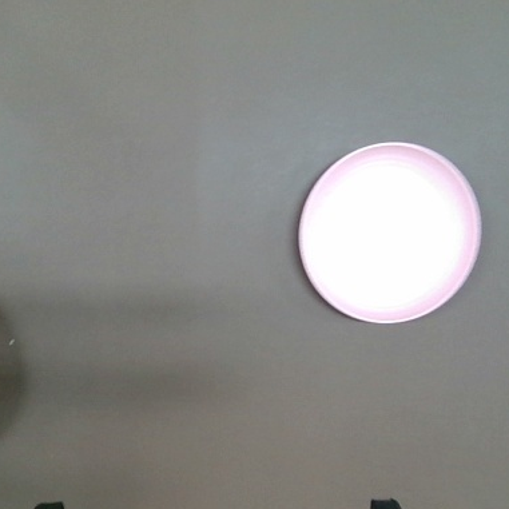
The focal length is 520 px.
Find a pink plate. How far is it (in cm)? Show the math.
Position in the image: (390, 219)
Endpoints: (299, 233), (480, 233)
Apparent size = 480 - 299 = 181 px
True size ~ 19.8 cm
Depth = focal length * true size / apparent size = 520 * 19.8 / 181 = 56.9 cm
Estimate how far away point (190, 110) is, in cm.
56.7
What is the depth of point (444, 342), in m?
0.614
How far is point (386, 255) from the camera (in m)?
0.585
